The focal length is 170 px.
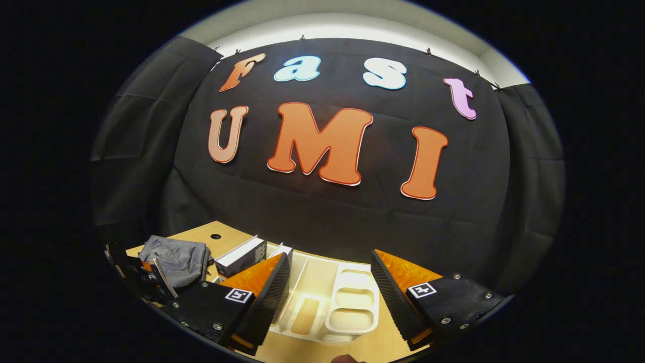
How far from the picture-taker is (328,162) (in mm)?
571

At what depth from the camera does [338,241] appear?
63.6cm

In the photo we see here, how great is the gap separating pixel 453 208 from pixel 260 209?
83.7 centimetres

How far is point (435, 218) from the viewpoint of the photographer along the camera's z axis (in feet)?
1.725

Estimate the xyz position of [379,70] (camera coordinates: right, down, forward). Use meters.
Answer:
(0.231, -0.539, 0.477)

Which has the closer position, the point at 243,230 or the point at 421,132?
the point at 421,132

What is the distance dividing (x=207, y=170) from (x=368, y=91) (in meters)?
0.908

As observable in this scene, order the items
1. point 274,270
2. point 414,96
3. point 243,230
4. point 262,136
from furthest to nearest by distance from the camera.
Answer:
point 243,230, point 262,136, point 414,96, point 274,270

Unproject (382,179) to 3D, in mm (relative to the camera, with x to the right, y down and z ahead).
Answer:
(207, -26, 545)

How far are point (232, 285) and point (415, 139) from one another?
633mm

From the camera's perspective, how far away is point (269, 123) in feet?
1.971

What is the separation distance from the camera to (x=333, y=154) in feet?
1.844

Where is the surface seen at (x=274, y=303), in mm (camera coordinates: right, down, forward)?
(-35, 95, 83)

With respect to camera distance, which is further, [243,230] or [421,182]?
[243,230]

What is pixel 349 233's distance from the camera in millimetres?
616

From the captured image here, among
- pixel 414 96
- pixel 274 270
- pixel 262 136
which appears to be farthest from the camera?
pixel 262 136

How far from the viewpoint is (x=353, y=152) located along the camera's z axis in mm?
545

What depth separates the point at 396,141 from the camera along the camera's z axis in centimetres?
51.3

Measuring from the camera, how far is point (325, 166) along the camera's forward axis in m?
0.577

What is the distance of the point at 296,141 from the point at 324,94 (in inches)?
9.57

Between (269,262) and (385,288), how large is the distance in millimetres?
101

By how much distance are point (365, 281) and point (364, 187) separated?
35.8 centimetres
